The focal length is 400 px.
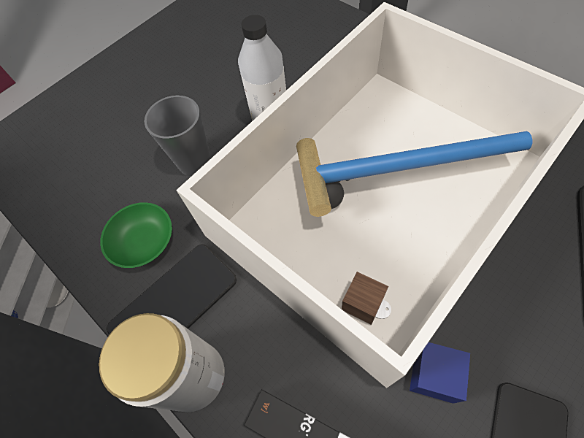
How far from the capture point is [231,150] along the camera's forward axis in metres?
0.469

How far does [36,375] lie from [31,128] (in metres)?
0.513

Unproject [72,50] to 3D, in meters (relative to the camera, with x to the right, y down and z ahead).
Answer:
(-1.190, -0.913, 2.171)

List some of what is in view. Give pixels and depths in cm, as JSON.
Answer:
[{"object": "cup", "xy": [176, 122], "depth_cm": 57.4}, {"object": "block", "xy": [363, 298], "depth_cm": 45.0}, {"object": "jar", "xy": [160, 365], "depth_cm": 32.9}, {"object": "cube", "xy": [441, 373], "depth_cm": 40.7}]

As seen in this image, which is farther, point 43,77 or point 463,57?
point 43,77

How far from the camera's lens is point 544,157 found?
0.431 m

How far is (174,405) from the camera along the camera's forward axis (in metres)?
0.370

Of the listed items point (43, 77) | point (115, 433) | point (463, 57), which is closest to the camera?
point (463, 57)

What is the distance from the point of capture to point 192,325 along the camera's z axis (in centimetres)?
49.8

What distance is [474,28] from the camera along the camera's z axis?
2.006 m

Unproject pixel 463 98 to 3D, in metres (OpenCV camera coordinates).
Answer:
(0.250, -0.176, 0.584)

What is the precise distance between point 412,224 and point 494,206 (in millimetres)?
113

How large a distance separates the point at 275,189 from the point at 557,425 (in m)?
0.425

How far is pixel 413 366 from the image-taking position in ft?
1.482

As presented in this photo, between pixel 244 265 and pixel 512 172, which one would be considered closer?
pixel 244 265

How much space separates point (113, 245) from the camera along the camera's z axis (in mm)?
546

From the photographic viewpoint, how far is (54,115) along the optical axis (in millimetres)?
685

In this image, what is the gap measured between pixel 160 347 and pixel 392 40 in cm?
52.4
